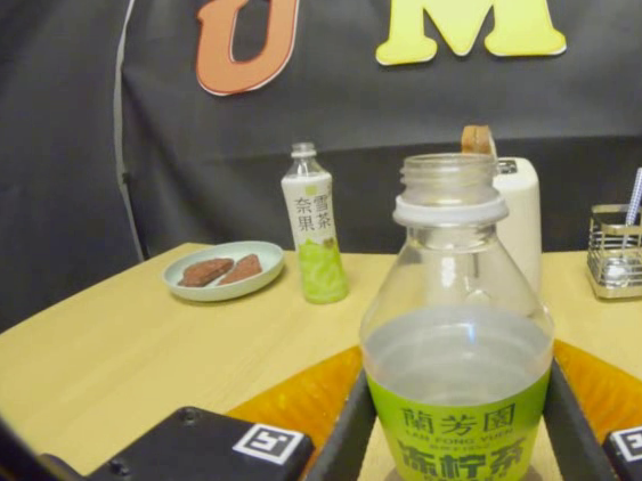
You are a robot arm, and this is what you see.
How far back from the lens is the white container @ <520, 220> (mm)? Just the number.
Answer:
274
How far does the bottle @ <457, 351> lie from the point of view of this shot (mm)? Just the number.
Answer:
92
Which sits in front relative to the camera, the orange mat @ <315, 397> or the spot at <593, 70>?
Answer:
orange mat @ <315, 397>
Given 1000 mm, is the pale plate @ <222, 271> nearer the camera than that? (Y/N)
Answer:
Y.
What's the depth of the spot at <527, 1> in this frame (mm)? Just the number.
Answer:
433
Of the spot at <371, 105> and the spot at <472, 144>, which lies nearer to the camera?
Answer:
spot at <472, 144>
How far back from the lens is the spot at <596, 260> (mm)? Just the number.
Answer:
335
